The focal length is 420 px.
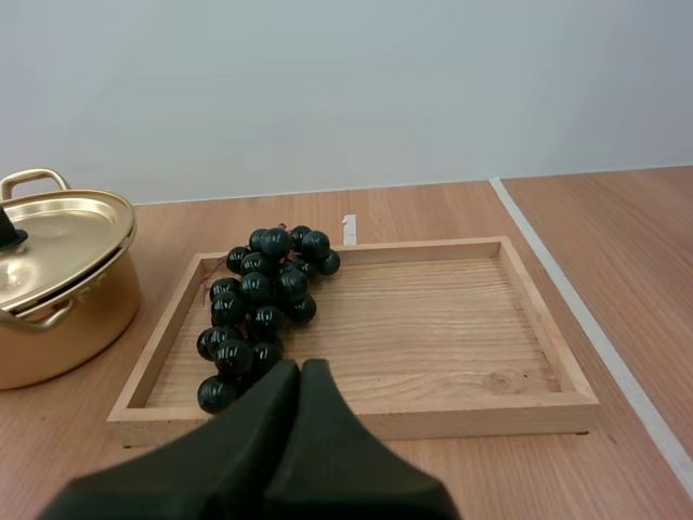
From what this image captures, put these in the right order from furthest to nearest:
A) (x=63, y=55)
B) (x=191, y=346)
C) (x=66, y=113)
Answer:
(x=66, y=113) → (x=63, y=55) → (x=191, y=346)

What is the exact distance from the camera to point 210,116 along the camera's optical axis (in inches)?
16.97

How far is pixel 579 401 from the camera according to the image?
21.3 cm

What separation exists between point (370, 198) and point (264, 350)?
26.4 centimetres

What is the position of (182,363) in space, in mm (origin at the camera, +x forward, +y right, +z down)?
(275, -110, 65)

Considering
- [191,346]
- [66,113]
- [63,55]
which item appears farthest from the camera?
[66,113]

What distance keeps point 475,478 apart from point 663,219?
321 mm

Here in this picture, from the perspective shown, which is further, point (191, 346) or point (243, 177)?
point (243, 177)

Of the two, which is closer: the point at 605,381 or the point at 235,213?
the point at 605,381

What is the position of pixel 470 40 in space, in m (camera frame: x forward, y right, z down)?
(0.390, 0.113, -0.210)

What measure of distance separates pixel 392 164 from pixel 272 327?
277 mm

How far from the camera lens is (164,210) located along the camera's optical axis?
0.475 m

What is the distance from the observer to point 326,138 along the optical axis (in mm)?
446

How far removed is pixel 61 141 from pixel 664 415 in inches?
22.52

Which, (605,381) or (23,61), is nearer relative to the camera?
(605,381)

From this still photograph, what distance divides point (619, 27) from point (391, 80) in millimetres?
214

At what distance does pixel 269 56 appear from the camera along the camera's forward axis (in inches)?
15.63

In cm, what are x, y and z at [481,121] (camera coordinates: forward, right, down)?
(43.6, 13.8, -14.9)

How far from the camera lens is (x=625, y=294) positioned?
0.308 metres

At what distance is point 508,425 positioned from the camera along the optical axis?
22.1 centimetres

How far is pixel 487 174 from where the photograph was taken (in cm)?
47.1

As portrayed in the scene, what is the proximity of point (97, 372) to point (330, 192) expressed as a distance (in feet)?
0.957

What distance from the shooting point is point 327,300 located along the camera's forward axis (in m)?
0.315
